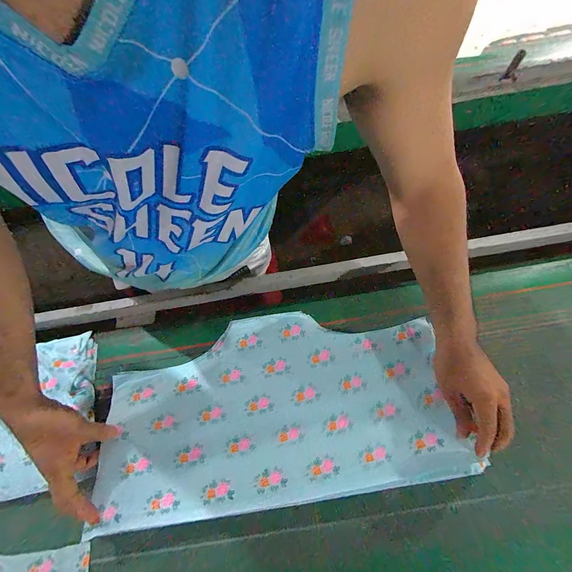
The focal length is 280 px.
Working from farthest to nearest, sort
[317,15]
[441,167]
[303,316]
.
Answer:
[303,316], [441,167], [317,15]

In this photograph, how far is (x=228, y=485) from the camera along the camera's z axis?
1.302 feet

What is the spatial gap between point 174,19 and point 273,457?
47.3 centimetres

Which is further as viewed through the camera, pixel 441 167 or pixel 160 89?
pixel 441 167

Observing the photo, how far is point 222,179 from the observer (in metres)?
0.236

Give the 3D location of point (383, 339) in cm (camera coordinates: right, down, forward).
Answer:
(16.6, 9.1, 46.8)

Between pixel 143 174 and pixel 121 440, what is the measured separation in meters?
0.405

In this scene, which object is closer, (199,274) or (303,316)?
(199,274)

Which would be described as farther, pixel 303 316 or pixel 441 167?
pixel 303 316

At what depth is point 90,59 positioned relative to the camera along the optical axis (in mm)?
143

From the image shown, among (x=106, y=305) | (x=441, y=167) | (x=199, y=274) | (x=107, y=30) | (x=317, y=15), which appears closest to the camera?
(x=107, y=30)

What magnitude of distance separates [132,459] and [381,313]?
46.8 cm

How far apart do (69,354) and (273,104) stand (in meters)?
0.532

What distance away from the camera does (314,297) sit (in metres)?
0.540

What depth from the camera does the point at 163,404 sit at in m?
0.450

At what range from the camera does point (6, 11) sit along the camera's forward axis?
0.125m

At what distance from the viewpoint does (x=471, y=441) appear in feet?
1.234

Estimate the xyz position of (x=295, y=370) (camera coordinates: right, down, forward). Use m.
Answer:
(0.015, 0.136, 0.448)

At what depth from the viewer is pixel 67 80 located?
0.503 ft

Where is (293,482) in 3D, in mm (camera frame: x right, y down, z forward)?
(11, 278, 390)

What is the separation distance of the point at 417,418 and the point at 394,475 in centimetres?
8.5

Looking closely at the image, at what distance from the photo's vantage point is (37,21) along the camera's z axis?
0.130 m

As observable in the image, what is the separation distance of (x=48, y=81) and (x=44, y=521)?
588mm
